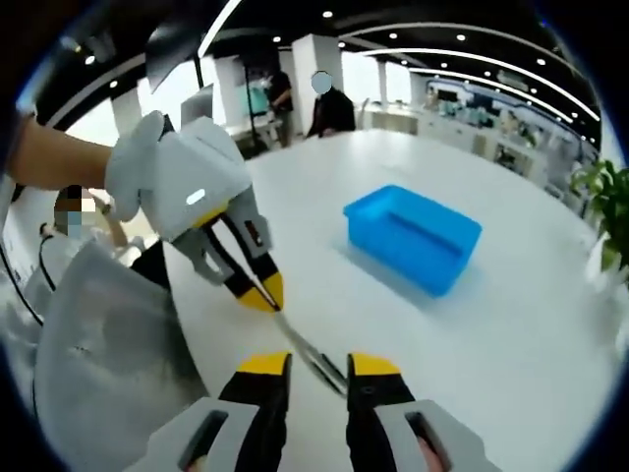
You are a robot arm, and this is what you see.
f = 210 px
Q: What distance is the spot at pixel (266, 93) from the camera at?
A: 133.3 cm
Q: I want to know how far the spot at pixel (346, 145) is from the camera.
A: 74.1 cm
Q: Quick one: the spot at pixel (451, 135) or the spot at pixel (405, 161), which is farther out from the camera?
A: the spot at pixel (451, 135)
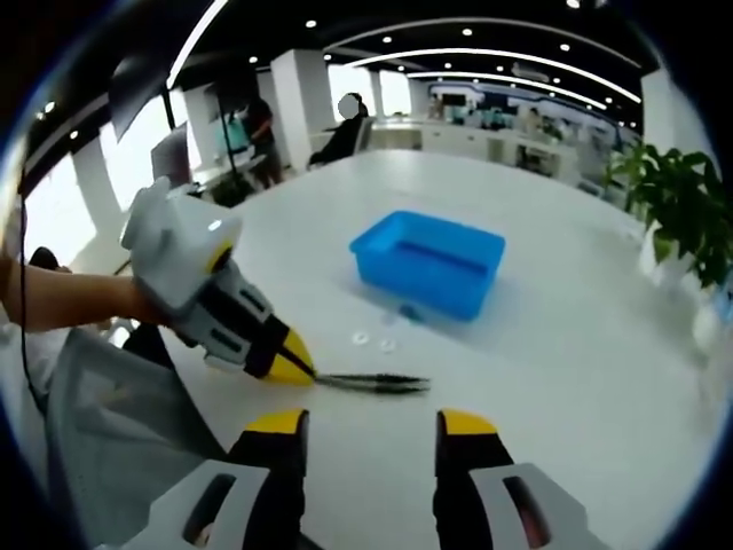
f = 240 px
Q: What distance is the spot at pixel (212, 345) from the camera at?
A: 14.8 cm
Q: I want to know how far the spot at pixel (375, 217) is from the camera.
A: 46.8 cm
Q: Quick one: the spot at pixel (549, 279) or the spot at pixel (253, 275), which is farther out from the camera?
A: the spot at pixel (253, 275)
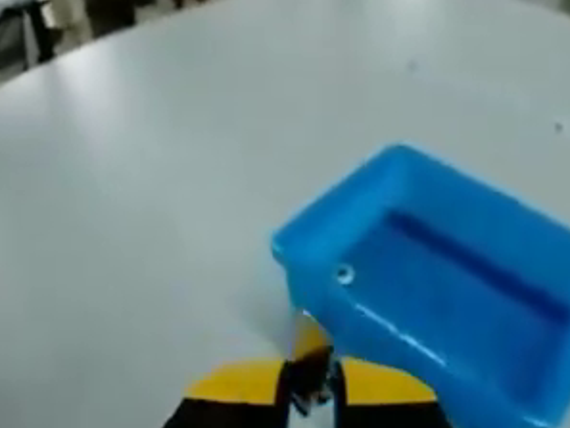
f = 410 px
Q: What distance is the spot at pixel (96, 73) from the camera at?
A: 51.3 cm
Q: I want to know how far the spot at pixel (469, 340) is from the camera.
A: 21.2 cm
Q: Quick one: the spot at pixel (164, 6) or the spot at pixel (428, 25), which is farther out from the camera?
A: the spot at pixel (164, 6)
